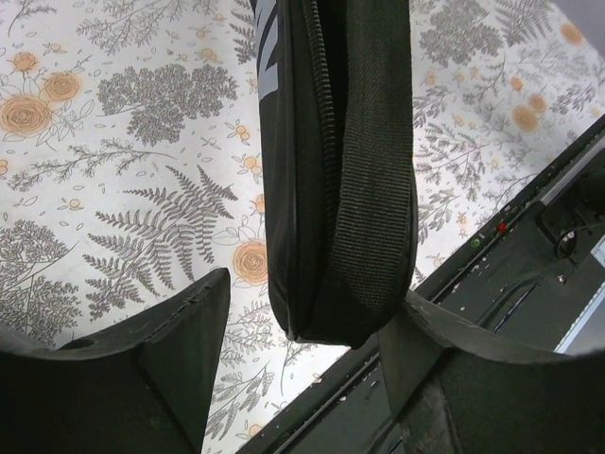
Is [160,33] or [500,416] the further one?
[160,33]

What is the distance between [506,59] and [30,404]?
61.8 cm

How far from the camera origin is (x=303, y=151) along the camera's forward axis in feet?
0.307

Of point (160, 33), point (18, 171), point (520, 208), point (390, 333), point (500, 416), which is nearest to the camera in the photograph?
point (500, 416)

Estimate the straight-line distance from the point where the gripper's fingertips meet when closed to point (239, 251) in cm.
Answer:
19.0

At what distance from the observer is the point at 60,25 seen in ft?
1.149

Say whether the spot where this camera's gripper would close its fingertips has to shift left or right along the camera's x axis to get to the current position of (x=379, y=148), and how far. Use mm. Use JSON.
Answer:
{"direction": "right", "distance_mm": 20}

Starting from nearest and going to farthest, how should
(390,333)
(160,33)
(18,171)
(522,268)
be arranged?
(390,333) → (18,171) → (160,33) → (522,268)

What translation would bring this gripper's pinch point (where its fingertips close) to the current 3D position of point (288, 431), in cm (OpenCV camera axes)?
(-1.0, 14.5, 15.0)

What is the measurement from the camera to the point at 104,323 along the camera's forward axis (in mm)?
286

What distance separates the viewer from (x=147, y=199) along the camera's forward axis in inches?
12.73

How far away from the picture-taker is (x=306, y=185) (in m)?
0.093

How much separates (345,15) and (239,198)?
26.5 cm

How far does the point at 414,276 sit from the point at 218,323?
0.274 m

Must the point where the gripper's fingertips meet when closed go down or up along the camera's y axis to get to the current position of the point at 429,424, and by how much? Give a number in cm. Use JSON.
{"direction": "down", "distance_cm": 2.5}

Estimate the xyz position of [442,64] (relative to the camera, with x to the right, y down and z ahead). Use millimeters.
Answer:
(179, -213, 471)

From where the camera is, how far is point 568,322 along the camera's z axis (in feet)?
1.304

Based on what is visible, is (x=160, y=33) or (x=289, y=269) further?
(x=160, y=33)

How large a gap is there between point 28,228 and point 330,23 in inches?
12.05

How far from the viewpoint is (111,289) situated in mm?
294

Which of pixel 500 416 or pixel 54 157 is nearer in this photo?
pixel 500 416

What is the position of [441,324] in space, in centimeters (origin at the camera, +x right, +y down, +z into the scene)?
(3.4, 2.3, 8.9)

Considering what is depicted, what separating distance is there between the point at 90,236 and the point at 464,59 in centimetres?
49.0

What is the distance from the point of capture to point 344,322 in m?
0.098

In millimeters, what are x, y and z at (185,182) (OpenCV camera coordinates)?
(-108, -44, 337)

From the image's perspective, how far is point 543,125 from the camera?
48.7 centimetres

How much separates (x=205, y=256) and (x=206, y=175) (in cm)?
7.8
